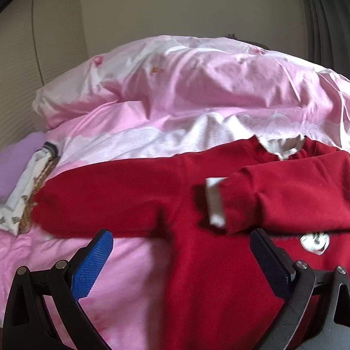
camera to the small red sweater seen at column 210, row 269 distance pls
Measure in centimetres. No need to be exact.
14
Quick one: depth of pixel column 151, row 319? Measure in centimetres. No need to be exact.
12
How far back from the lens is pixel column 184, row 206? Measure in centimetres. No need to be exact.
19
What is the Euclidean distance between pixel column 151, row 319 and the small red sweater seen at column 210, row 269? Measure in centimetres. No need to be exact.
8
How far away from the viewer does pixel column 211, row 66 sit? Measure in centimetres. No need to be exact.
35
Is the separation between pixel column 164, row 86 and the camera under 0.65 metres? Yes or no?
yes
